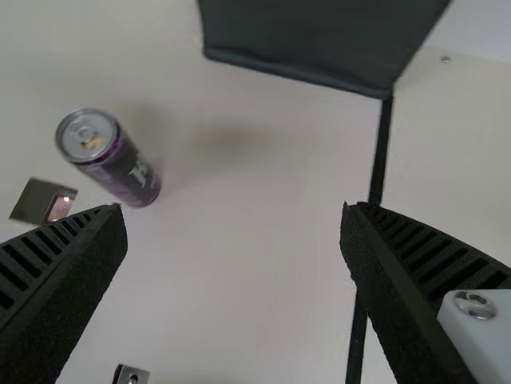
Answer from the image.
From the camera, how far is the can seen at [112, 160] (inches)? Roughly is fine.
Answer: The can seen at [112, 160] sits about 11 in away.
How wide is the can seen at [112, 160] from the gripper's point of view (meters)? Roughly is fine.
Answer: It's about 0.05 m across.
